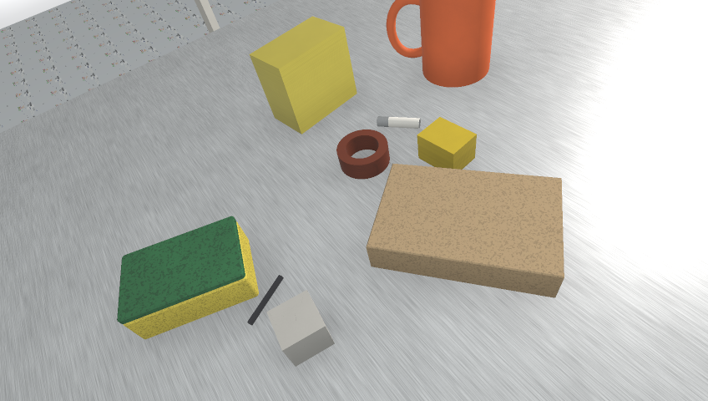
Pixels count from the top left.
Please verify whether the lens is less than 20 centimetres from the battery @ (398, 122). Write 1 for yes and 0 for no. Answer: 0
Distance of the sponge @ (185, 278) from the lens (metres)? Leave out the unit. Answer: 0.297
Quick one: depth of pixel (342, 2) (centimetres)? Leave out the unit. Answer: 63.1
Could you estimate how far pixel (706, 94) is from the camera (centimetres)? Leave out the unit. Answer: 37.5
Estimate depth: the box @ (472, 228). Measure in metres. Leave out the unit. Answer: 0.290
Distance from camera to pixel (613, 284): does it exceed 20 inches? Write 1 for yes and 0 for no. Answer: 0
